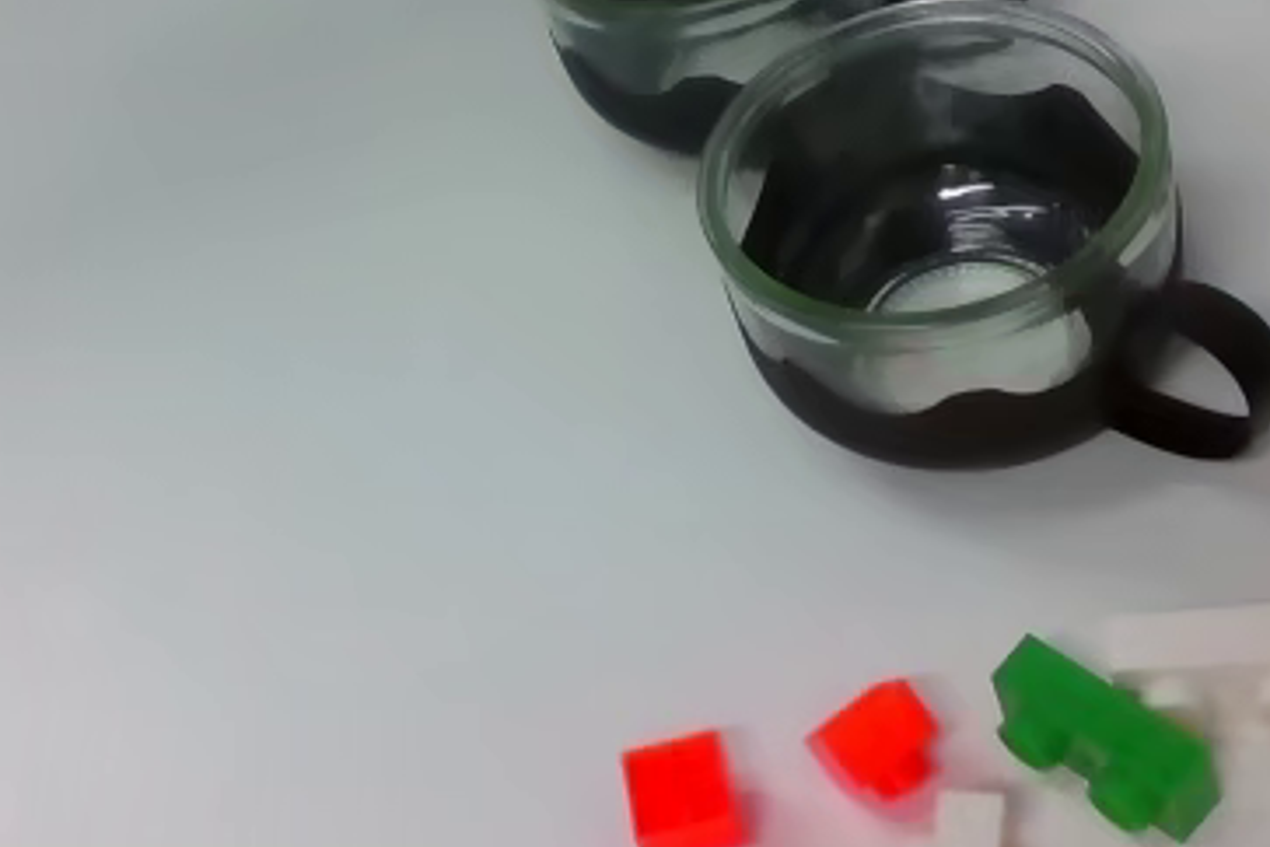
Which direction, right or left in the image, do you nudge the white block @ <1222, 670> to move it farther from the red block @ <879, 740>? Answer in JSON.
Answer:
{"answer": "right"}
Gust hitting the white block @ <1222, 670> on its centre-facing side: would it move left or right in the photo? Answer in JSON.
Answer:
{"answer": "right"}
